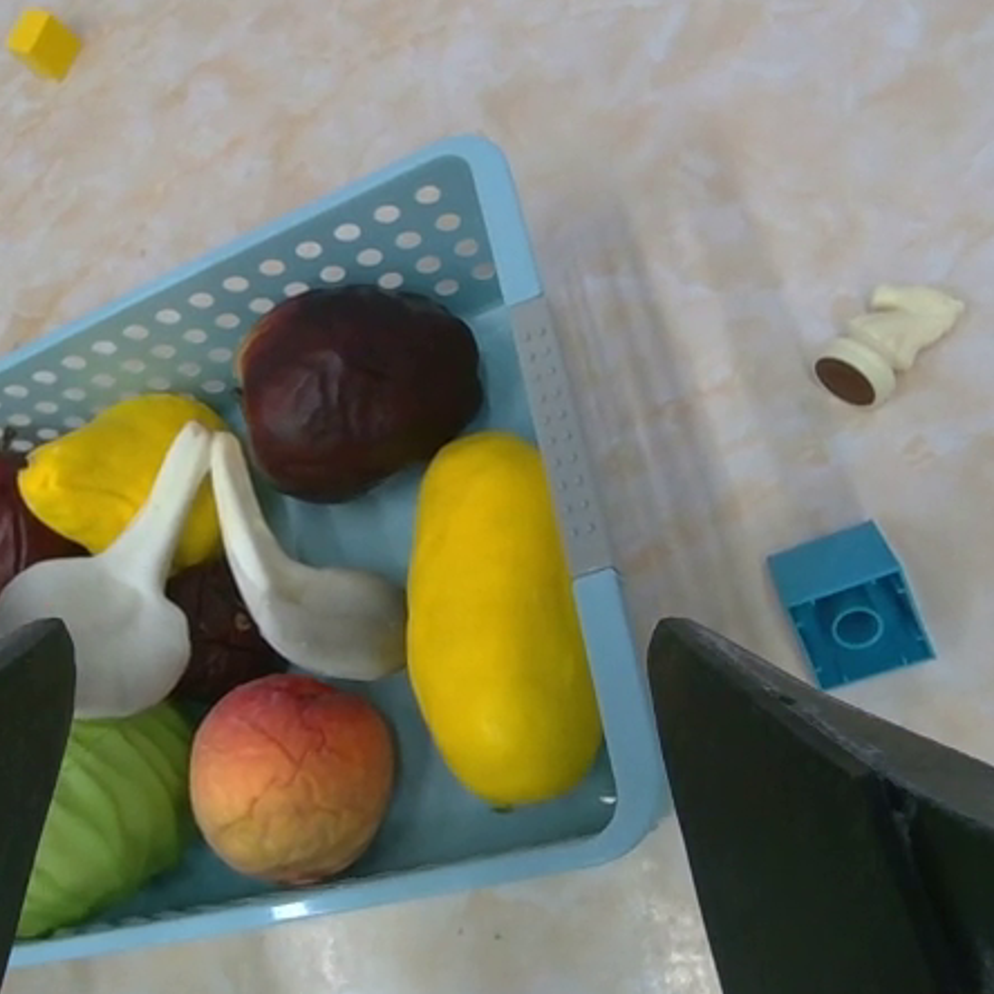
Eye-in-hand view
Question: To tow the yellow fruit at x=493, y=634 over to the orange-peach fruit at x=289, y=775, which way should the robot drag it, left or right?
a) right
b) left
Answer: b

Question: Which of the image's two halves, left or right, should you print if you want the orange-peach fruit at x=289, y=775 out of the print?
a) left
b) right
Answer: b

